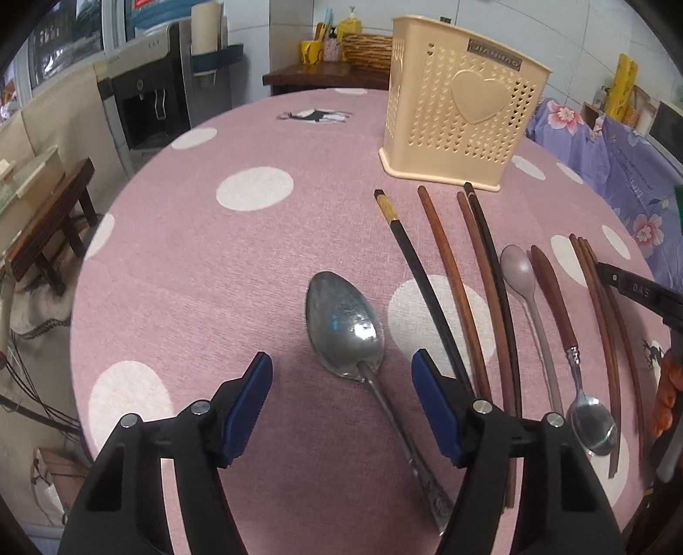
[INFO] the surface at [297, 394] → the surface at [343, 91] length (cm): 56.2
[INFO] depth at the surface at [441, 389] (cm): 8.4
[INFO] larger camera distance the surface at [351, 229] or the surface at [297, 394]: surface at [351, 229]
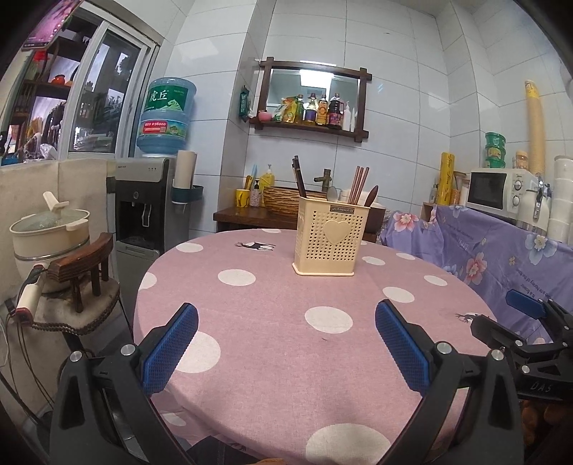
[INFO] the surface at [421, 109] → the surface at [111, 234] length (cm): 191.3
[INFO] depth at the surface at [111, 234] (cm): 45.9
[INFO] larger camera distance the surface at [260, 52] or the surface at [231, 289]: surface at [260, 52]
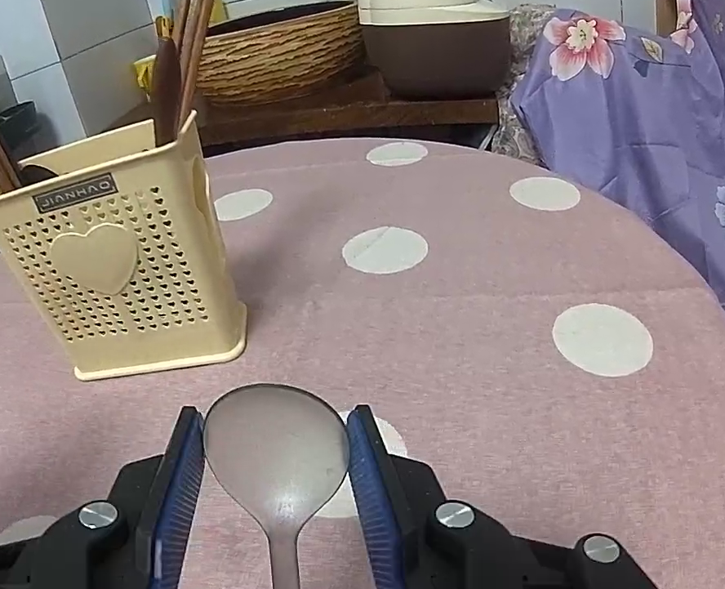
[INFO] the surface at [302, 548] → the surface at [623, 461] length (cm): 17.5
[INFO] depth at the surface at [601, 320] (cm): 32.3
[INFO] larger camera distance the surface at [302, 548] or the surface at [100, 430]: surface at [100, 430]
